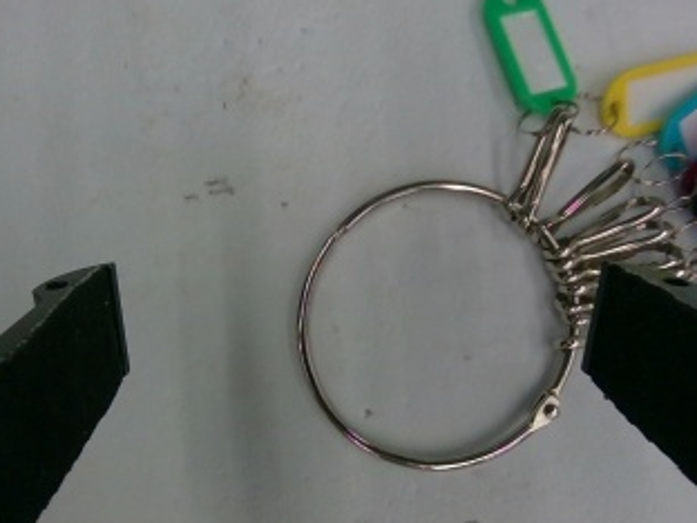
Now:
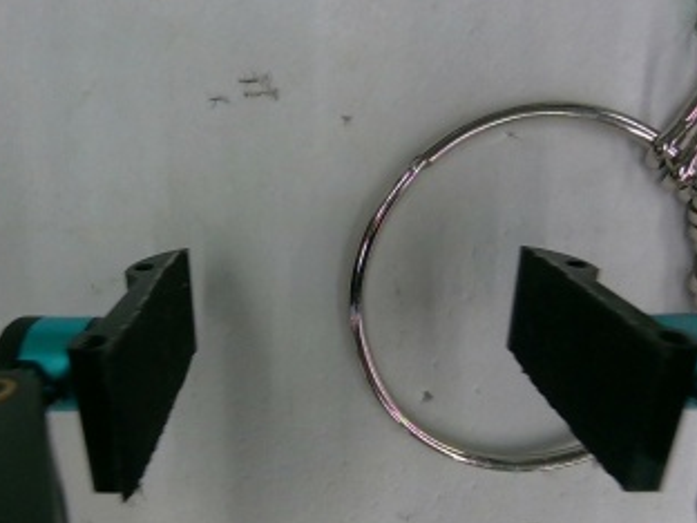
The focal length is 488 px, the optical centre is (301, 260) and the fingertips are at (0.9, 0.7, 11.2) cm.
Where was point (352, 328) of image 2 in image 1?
[302, 360]
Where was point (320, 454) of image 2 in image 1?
[286, 472]
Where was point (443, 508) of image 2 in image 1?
[394, 513]
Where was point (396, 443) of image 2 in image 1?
[348, 456]
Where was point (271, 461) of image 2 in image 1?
[244, 482]
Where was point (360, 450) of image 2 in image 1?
[319, 465]
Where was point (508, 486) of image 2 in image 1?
[446, 486]
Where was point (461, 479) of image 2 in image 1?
[405, 484]
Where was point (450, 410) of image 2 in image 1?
[388, 423]
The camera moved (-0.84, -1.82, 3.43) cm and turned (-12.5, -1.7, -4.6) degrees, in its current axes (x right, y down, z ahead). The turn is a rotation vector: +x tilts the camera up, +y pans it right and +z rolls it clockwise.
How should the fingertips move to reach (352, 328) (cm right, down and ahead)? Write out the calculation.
In image 1: (302, 360)
Lens distortion: small
Without the rotation = (302, 360) rotated by (12.5, 1.7, 4.6) degrees = (313, 253)
Disparity in y = 253 - 328 = -75 px
Pixels from centre = 253 - 260 = -7 px
Depth = (focal length * move down - pixels from centre * move ahead) / disparity = (488 * (-1.82) - (-7) * 3.43) / (-75) = (-888.16 - (-24.01)) / (-75) = -864.15 / (-75) = 11.5 cm
Right of the camera = (x - centre x) * depth / focal length = (352 - 301) * 11.5 / 488 = 1.2 cm
Down from the camera = (y - centre y) * depth / focal length = (328 - 260) * 11.5 / 488 = 1.6 cm
Offset = (right, down, depth) - fingertips = (1.2, 1.6, 11.5) - (0.9, 0.7, 11.2) = (0.3, 0.9, 0.3) cm
Is that point where the fingertips would close? yes
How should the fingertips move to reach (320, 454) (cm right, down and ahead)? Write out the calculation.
In image 1: (286, 472)
Lens distortion: small
Without the rotation = (286, 472) rotated by (12.5, 1.7, 4.6) degrees = (289, 354)
Disparity in y = 354 - 454 = -100 px
Pixels from centre = 354 - 260 = 94 px
Depth = (focal length * move down - pixels from centre * move ahead) / disparity = (488 * (-1.82) - 94 * 3.43) / (-100) = (-888.16 - 322.42) / (-100) = -1210.58 / (-100) = 12.1 cm
Right of the camera = (x - centre x) * depth / focal length = (320 - 301) * 12.1 / 488 = 0.5 cm
Down from the camera = (y - centre y) * depth / focal length = (454 - 260) * 12.1 / 488 = 4.8 cm
Offset = (right, down, depth) - fingertips = (0.5, 4.8, 12.1) - (0.9, 0.7, 11.2) = (-0.4, 4.1, 0.9) cm
Is that point where the fingertips would close? no
